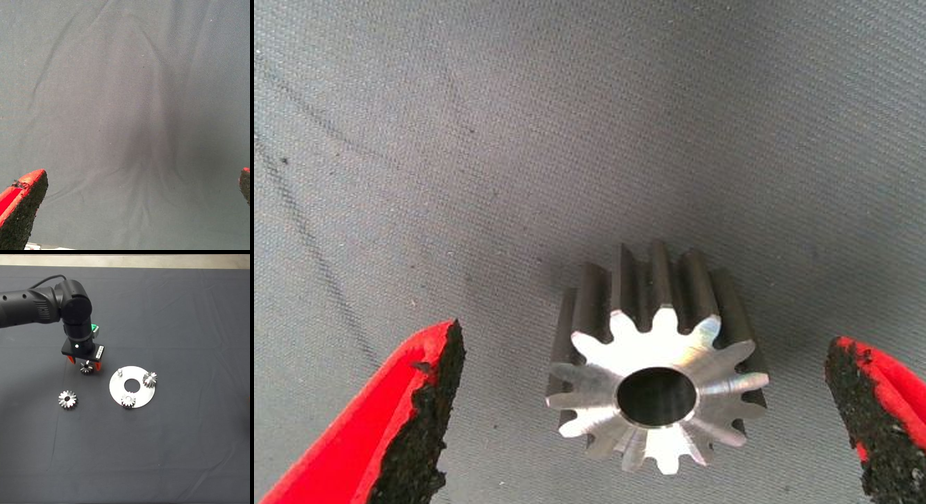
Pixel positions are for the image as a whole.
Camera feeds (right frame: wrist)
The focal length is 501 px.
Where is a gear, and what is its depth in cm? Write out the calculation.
Pixel: (658, 354)
Opposite edges: (554, 342), (768, 375)
Span in pixels = √((768 − 554)² + (375 − 342)²) = 217 px
Actual span ≈ 4.0 cm
Distance = focal length × actual span / span in pixels = 501 × 4.0 / 217 = 9.2 cm
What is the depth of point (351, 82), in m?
0.096
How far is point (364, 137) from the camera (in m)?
0.101
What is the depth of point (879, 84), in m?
0.093
